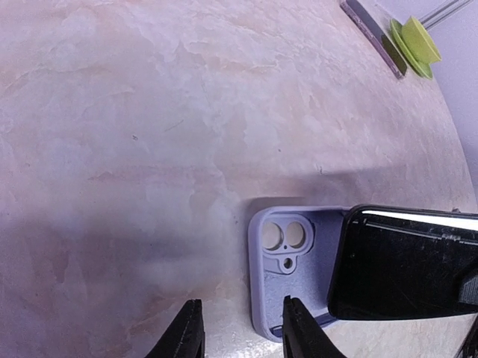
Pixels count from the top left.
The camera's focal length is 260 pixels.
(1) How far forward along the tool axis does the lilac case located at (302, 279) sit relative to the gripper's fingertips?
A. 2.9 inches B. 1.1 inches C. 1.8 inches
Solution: C. 1.8 inches
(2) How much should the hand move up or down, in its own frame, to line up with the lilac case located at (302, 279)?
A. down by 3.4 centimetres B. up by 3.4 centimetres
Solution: A. down by 3.4 centimetres
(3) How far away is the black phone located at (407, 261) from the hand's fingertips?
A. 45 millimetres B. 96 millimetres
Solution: B. 96 millimetres
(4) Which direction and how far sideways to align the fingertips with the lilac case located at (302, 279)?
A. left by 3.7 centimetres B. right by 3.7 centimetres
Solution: B. right by 3.7 centimetres
